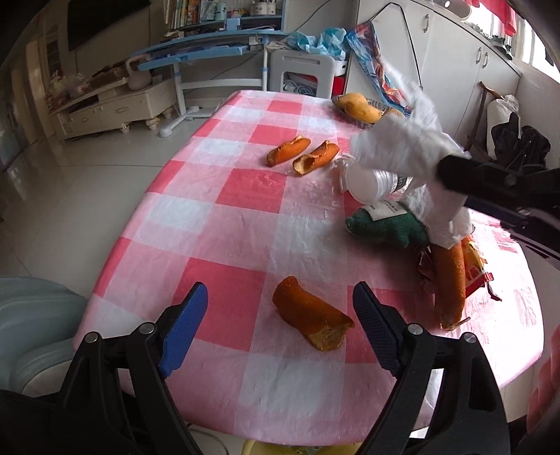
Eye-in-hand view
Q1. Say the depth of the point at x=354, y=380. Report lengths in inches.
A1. Roughly 3.8 in.

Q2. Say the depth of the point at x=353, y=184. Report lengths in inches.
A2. Roughly 6.8 in.

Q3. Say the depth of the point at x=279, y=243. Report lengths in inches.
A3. Roughly 6.1 in.

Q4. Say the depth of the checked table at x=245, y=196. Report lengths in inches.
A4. Roughly 7.3 in.

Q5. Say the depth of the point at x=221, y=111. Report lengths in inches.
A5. Roughly 11.6 in.

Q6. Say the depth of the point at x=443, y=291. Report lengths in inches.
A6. Roughly 4.4 in.

